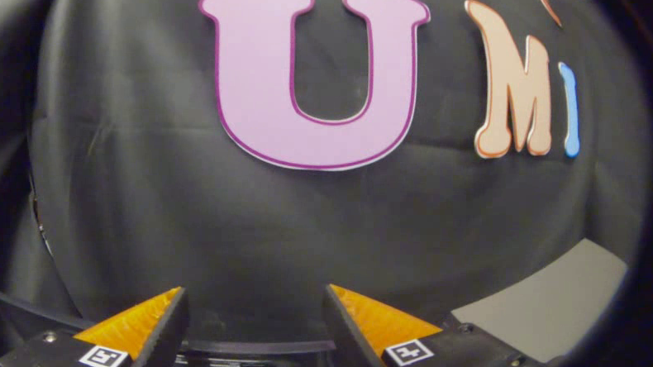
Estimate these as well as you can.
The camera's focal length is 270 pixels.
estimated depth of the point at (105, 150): 10.4in
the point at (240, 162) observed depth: 13.2in
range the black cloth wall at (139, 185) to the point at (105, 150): 3.0in
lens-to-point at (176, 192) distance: 12.7in
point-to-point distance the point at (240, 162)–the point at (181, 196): 3.9in
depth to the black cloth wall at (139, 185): 11.8in
